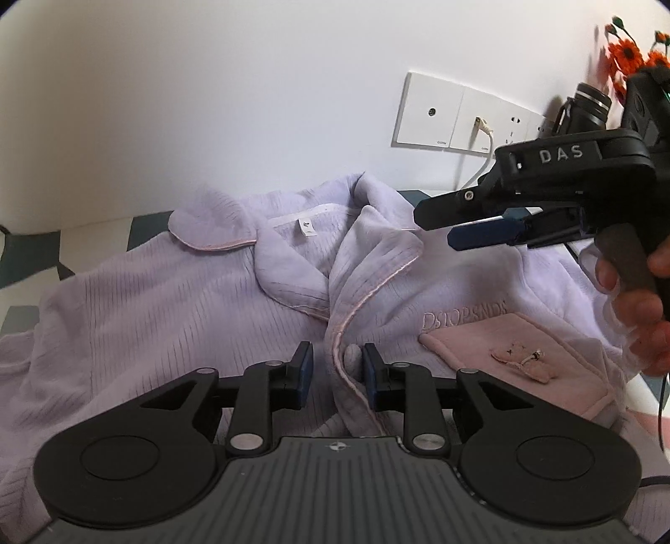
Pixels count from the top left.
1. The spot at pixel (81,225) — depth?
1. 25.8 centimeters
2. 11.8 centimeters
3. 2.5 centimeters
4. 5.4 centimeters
1. 25.8 centimeters
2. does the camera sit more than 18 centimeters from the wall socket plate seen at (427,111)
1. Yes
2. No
1. Yes
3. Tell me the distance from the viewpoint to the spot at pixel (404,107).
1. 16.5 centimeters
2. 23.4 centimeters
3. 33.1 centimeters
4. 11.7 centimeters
3. 33.1 centimeters
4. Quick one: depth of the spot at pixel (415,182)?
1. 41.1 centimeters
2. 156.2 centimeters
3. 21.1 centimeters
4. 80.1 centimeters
1. 41.1 centimeters
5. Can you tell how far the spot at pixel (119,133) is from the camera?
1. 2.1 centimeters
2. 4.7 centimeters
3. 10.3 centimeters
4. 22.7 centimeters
4. 22.7 centimeters
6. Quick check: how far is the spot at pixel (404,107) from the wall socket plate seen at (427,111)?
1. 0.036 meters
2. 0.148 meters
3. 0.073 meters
1. 0.036 meters
